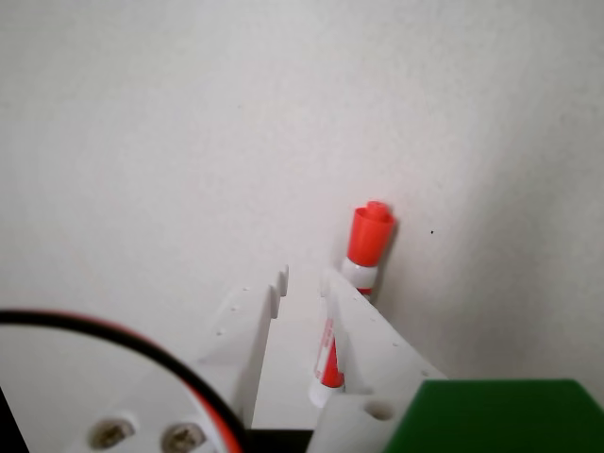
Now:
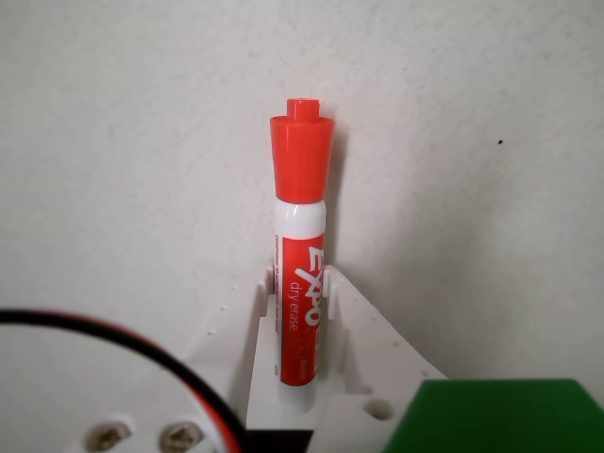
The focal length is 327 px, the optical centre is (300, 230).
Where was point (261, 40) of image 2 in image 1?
[428, 182]
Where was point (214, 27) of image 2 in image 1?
[395, 178]
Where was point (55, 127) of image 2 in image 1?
[280, 240]
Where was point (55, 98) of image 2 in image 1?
[283, 224]
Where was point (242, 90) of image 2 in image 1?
[411, 212]
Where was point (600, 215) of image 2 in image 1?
out of view
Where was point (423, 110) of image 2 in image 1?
[550, 218]
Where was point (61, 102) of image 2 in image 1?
[287, 226]
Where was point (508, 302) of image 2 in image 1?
out of view
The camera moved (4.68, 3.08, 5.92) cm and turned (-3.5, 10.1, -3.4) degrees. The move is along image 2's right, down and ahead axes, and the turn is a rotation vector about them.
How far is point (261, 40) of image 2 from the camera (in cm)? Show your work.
In image 1: (428, 182)
Lens distortion: small
Without the rotation = (428, 182) rotated by (3.5, -10.1, 3.4) degrees = (369, 170)
Shift in y = 170 − 40 = 130 px
Pixels from centre = 170 − 230 = -60 px
Depth = (focal length × move down − pixels from centre × move ahead) ÷ shift = (327 × 3.08 − (-60) × 5.92) ÷ 130 = (1007.16 − (-355.2)) ÷ 130 = 1362.36 ÷ 130 = 10.5 cm
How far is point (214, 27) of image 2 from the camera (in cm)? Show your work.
In image 1: (395, 178)
Lens distortion: small
Without the rotation = (395, 178) rotated by (3.5, -10.1, 3.4) degrees = (339, 163)
Shift in y = 163 − 27 = 136 px
Pixels from centre = 163 − 230 = -67 px
Depth = (focal length × move down − pixels from centre × move ahead) ÷ shift = (327 × 3.08 − (-67) × 5.92) ÷ 136 = (1007.16 − (-396.64)) ÷ 136 = 1403.8 ÷ 136 = 10.3 cm
